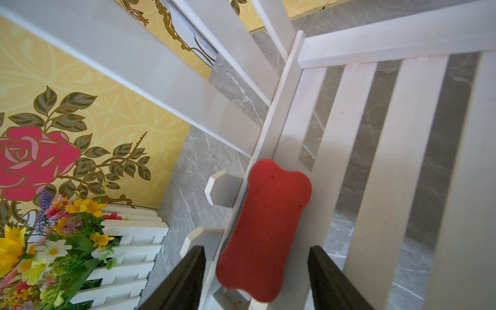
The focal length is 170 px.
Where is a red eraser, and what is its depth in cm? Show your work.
Location: (254, 256)
Edges: (238, 220), (292, 240)
Size in the image = √((292 - 238)² + (240 - 220)²) = 58 px
True size ≈ 3.3 cm
Depth = focal length × true size / size in the image = 170 × 3.3 / 58 = 9.7 cm
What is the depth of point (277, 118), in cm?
13.3
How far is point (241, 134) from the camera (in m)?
0.116
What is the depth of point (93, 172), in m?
0.379
